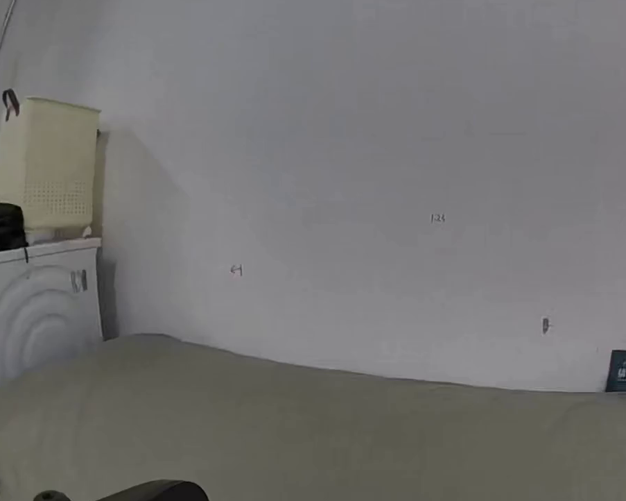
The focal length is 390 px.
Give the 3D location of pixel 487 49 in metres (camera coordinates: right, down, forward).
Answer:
(0.457, -0.597, 0.973)

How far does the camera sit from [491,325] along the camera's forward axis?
100.8cm

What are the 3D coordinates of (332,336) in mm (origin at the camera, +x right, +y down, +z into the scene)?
(54, 258, 1186)

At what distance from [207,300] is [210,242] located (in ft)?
0.637

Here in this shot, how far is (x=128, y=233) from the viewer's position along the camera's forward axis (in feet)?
4.918

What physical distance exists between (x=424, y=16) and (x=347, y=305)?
904 millimetres

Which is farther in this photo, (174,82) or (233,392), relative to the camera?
(174,82)

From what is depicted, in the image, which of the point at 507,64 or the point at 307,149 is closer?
the point at 507,64

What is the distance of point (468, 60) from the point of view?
0.997m

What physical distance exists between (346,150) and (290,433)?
77.8 cm

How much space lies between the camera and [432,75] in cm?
103.8

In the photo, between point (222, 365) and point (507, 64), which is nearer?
point (507, 64)

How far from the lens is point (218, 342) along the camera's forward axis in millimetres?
1353

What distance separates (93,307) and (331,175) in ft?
3.376

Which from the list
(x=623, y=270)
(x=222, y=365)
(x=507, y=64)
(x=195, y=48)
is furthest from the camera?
(x=195, y=48)

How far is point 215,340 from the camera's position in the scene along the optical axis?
53.45 inches

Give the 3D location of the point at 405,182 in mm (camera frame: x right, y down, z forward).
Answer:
(254, -195, 1082)

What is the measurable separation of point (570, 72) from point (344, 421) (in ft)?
3.641

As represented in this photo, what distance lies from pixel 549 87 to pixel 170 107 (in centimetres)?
127.3

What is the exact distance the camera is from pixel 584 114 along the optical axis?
2.885ft

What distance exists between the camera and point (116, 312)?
1.554m

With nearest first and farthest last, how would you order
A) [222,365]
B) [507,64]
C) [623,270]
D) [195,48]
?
1. [623,270]
2. [507,64]
3. [222,365]
4. [195,48]

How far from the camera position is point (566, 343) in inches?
36.39
